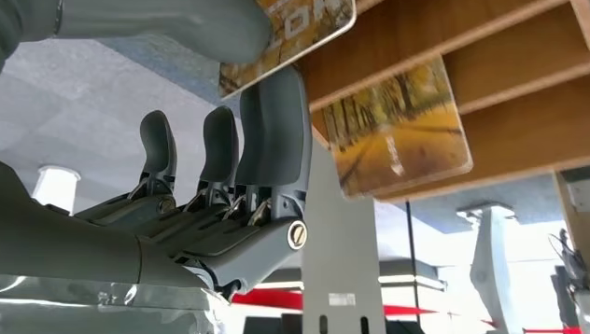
Question: Is the spot at (429, 140) located more distant from the camera compared to the spot at (342, 273)? Return a boolean.
Answer: false

Question: Distance of the spot at (383, 141) from camera < 0.095m? Return a boolean.
Answer: false

Question: What's the z-distance of the spot at (352, 193) from the camera in m? A rough figure will do. Just the number.
Answer: 0.17

Question: How far is the spot at (418, 167) from me, looking through this camera in m? A rough figure will do. Just the number.
Answer: 0.15

Question: I want to know how far the spot at (342, 273) is from the spot at (352, 193). Answer in m. A rough figure will do. Just the number.
Answer: 0.91

Question: Give me the range from the camera to the spot at (340, 327). Answer in m. A rough figure will do. Just the number.
Answer: 0.99

Question: Kindly provide the distance between the spot at (383, 141) and the spot at (429, 140). Answer in m. A rough figure will do. Just the number.
Answer: 0.02

